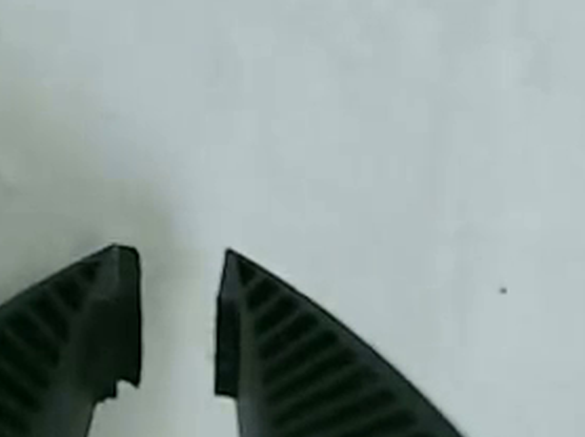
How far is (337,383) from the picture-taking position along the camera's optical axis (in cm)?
10.6

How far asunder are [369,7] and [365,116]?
0.016 m

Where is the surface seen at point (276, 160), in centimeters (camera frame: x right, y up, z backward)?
(-0.2, 0.8, -13.6)

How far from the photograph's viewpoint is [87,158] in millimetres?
128

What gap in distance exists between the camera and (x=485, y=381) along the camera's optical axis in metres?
0.149

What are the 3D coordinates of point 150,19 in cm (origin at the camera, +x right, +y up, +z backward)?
(-2.0, 2.8, -12.9)

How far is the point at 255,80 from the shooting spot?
0.439 ft

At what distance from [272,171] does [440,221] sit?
0.027 m

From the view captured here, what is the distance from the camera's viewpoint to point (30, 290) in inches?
4.58

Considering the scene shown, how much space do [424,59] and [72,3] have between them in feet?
0.170

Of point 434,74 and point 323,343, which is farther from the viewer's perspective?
point 434,74

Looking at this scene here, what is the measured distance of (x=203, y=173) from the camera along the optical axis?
0.133m

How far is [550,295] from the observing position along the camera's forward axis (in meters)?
0.150

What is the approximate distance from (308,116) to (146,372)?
4.3 cm

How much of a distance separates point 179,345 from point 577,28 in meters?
0.076

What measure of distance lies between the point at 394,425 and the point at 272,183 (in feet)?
0.152

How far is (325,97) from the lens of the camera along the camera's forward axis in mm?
137

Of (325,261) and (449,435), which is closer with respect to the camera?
(449,435)

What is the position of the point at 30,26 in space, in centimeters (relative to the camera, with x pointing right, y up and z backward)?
(-3.5, 2.6, -12.4)

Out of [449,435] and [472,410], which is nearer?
[449,435]

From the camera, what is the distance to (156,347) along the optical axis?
0.134 meters
